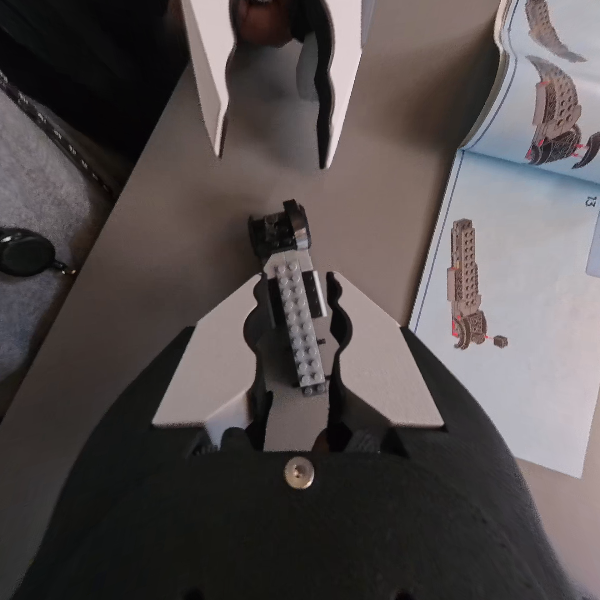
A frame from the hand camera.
Let me know the depth of the grey plate at (x=300, y=324). Answer: About 16.2 centimetres
Which is nearer to us in this shot, pixel (x=111, y=499) or pixel (x=479, y=299)? Answer: Pixel (x=111, y=499)
Compute the depth of pixel (x=499, y=394) in camera coordinates. Answer: About 16.7 centimetres
More than 4 centimetres between the camera and pixel (x=212, y=375)? Answer: Yes
quick q: pixel (x=325, y=307) under 9 centimetres from the cam? Answer: No
closer to camera: pixel (x=85, y=70) or pixel (x=562, y=261)? Answer: Pixel (x=562, y=261)
What is the distance between the grey plate at (x=300, y=324) and pixel (x=212, y=375), measured point to point? Answer: About 9.1 centimetres
